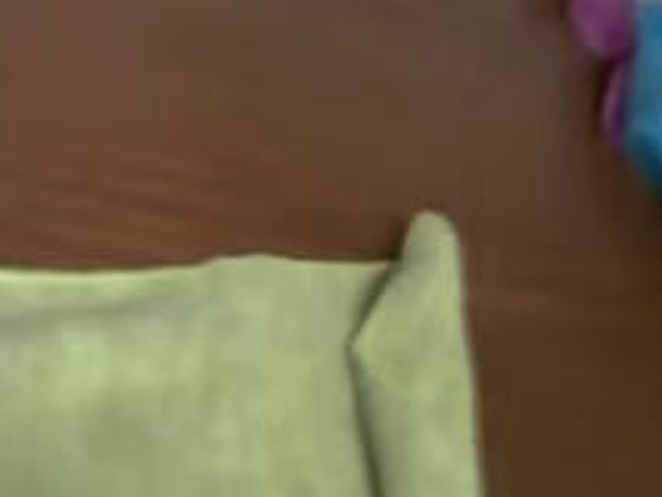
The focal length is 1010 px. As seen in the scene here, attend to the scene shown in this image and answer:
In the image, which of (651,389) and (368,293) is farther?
(651,389)

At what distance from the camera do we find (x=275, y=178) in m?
0.440

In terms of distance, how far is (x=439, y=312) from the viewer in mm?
432

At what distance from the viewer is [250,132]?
44.8cm

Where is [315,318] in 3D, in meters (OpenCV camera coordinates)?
(-0.004, 0.028, 0.405)

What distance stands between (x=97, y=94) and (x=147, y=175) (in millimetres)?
37

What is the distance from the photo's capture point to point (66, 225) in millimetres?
366

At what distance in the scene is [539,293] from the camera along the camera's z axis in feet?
1.658

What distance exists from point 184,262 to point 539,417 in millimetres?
173

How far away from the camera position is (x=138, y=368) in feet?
1.137

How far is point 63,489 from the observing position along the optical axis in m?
0.309

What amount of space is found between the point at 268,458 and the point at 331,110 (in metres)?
0.193

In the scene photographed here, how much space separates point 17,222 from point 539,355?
0.781ft

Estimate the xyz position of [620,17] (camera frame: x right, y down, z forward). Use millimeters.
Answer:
(210, -170, 722)

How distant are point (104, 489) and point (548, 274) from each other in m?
0.277

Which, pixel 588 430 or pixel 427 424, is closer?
pixel 427 424

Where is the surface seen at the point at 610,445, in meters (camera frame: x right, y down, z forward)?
(0.134, 0.095, 0.468)

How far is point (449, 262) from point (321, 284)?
0.203ft

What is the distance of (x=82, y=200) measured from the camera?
1.235 feet

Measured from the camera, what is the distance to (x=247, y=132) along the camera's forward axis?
447 millimetres

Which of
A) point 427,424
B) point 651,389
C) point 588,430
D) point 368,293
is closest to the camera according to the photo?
point 427,424

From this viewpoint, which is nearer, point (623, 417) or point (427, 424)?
point (427, 424)

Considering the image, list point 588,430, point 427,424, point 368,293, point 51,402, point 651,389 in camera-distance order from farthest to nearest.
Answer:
point 651,389
point 588,430
point 368,293
point 427,424
point 51,402
